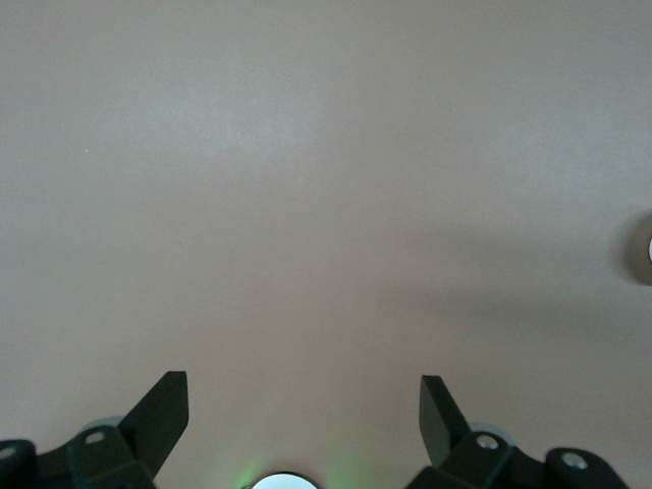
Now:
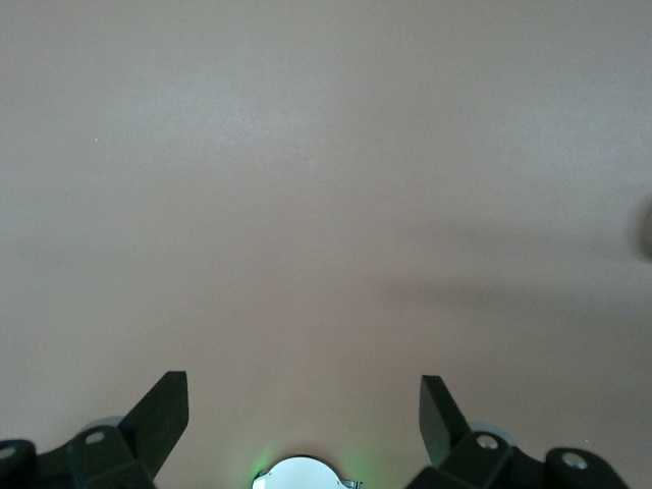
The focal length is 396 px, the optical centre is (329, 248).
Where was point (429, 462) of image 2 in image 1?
on the gripper
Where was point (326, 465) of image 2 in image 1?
[310, 482]
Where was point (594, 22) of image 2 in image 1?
[580, 49]
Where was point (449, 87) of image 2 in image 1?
[439, 107]
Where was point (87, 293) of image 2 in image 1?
[73, 304]
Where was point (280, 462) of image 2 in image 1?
[263, 478]
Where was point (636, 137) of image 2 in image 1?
[621, 160]
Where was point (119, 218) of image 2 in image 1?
[108, 230]
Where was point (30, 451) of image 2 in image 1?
on the gripper
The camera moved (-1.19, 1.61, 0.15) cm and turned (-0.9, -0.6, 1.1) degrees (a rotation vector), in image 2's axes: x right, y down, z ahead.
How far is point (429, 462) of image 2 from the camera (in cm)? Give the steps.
In image 1: it moves with the camera, so can't triangulate
Depth by eye ~ 69.6 cm
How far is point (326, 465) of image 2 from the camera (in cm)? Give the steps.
In image 1: (310, 482)
Lens distortion: small
Without the rotation = (310, 482) rotated by (0.9, 0.6, -1.1) degrees = (319, 474)
Parallax in y = 474 - 465 = 9 px, too small to triangulate
Depth by eye ~ 71.0 cm
